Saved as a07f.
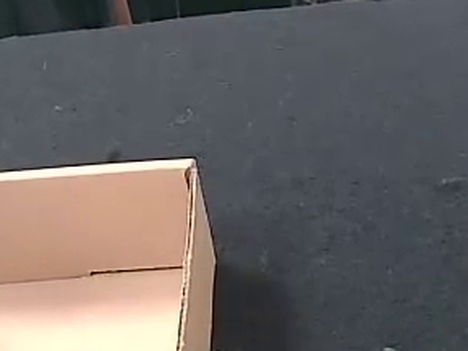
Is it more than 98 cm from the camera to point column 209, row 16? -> no
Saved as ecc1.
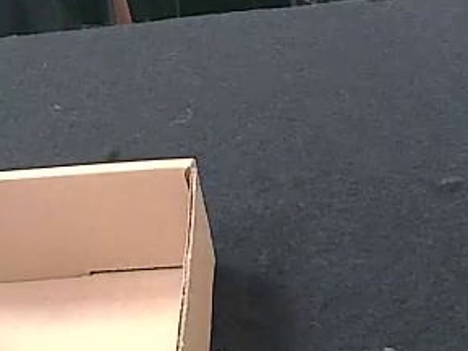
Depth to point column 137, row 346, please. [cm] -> approx. 26.4 cm
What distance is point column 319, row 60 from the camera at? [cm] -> approx. 39.7 cm
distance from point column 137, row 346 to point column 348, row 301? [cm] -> approx. 7.9 cm
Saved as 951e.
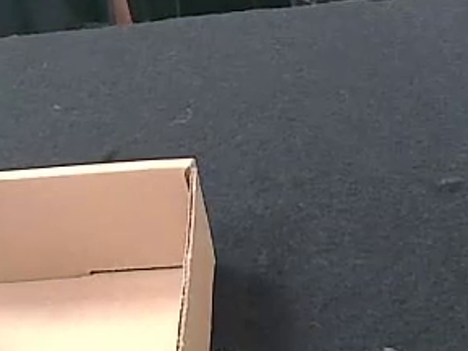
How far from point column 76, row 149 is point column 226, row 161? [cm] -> approx. 7.6 cm
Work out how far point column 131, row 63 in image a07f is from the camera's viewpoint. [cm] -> approx. 42.2 cm
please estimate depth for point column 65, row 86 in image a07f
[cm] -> approx. 41.4 cm
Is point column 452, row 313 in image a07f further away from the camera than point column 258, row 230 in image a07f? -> no
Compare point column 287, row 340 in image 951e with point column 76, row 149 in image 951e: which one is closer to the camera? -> point column 287, row 340 in image 951e
